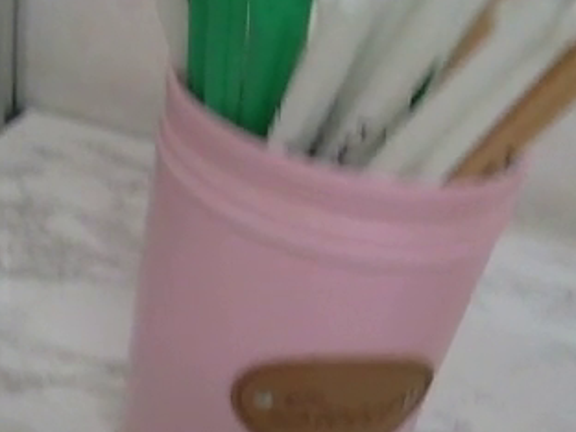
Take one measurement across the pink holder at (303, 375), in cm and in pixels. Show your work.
Real span ≈ 8.9 cm
Edge pixels: (137, 310), (428, 385)
Span in the image = √((428 - 137)² + (385 - 310)²) = 301 px
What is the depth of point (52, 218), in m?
0.409
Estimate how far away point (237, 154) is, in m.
0.166
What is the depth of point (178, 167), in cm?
18.5
